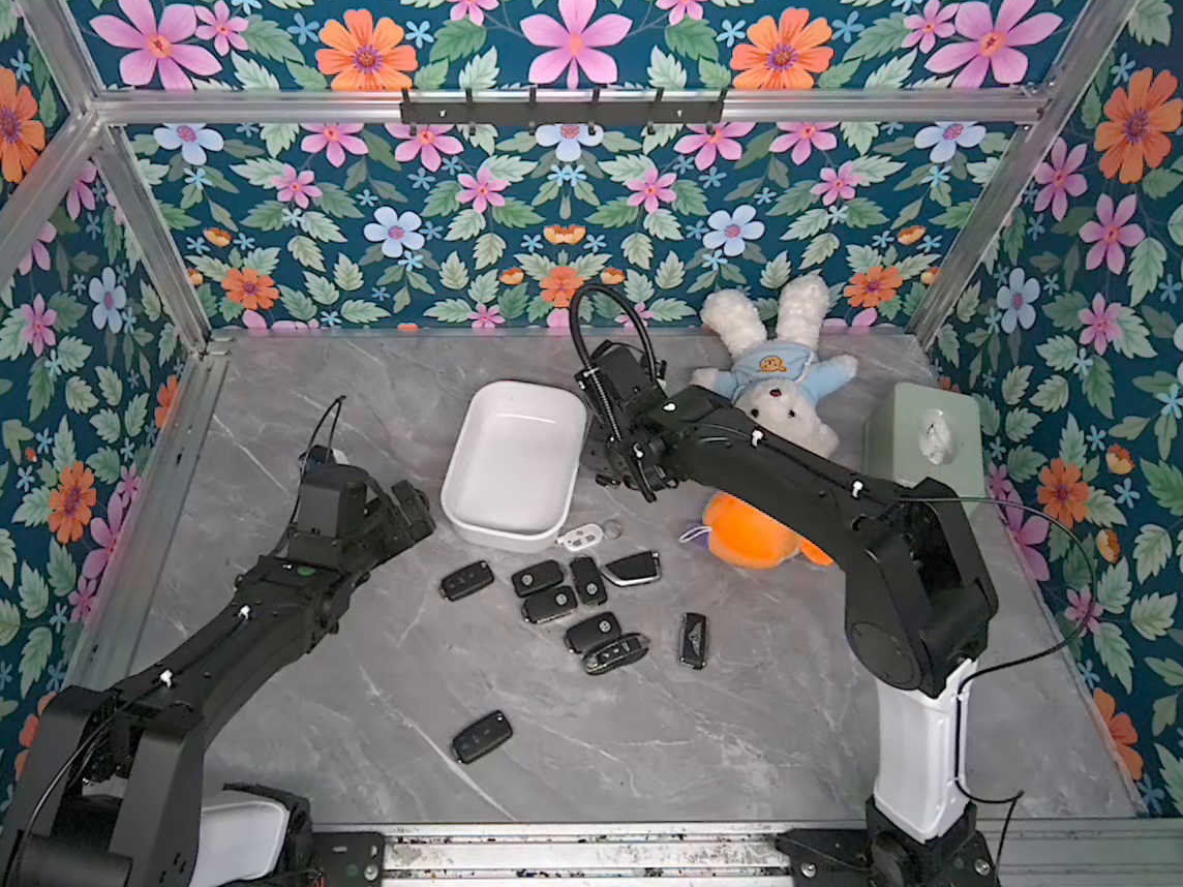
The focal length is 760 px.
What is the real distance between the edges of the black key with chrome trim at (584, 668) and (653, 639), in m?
0.088
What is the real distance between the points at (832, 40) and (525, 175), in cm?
41.0
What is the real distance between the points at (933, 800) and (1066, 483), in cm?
53.8
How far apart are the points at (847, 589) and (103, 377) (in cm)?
94.8
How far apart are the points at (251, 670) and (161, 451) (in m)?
0.694
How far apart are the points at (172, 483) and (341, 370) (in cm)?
29.0
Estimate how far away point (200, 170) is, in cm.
103.5
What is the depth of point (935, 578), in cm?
54.9
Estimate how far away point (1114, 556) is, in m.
0.883
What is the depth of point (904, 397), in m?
1.023
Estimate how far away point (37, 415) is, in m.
0.887
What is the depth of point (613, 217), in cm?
110.1
